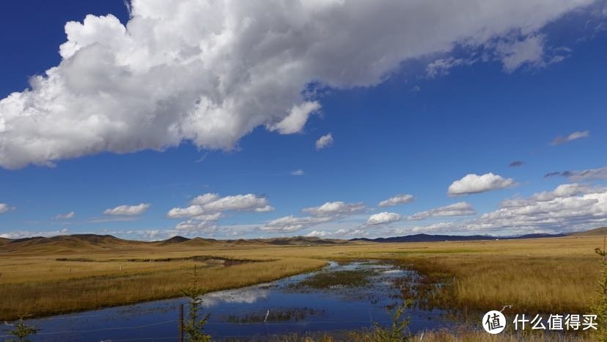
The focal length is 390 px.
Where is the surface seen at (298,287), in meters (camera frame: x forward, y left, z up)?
(40.72, 0.50, -12.09)

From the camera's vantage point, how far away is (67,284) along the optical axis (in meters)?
41.2

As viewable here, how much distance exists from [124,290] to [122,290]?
47cm

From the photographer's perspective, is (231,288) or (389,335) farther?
(231,288)

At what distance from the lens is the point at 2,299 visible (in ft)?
100.0

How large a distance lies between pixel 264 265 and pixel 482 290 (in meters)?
40.9

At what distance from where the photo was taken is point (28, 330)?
7938mm

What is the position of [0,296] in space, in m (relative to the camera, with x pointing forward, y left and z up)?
(31.55, 24.44, -10.14)

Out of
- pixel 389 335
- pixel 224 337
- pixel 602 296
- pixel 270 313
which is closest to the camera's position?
pixel 602 296

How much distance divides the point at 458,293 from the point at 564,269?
14.0 meters

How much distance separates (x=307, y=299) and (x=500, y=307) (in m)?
15.0

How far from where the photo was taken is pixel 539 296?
83.5 ft

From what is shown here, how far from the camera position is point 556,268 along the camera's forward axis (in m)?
36.8

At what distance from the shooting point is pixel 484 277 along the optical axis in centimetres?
3300

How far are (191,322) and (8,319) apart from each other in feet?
79.1

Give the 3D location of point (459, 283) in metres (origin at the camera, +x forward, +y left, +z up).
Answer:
(33.06, -13.17, -9.51)

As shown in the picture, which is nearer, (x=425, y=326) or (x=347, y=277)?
(x=425, y=326)

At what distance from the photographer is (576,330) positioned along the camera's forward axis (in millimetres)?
19188

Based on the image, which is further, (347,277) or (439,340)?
(347,277)

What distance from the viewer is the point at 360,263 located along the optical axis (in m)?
76.1

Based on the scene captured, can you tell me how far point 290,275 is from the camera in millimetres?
53250

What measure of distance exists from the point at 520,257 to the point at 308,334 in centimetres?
5200

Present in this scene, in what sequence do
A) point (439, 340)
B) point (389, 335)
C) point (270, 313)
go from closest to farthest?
1. point (389, 335)
2. point (439, 340)
3. point (270, 313)
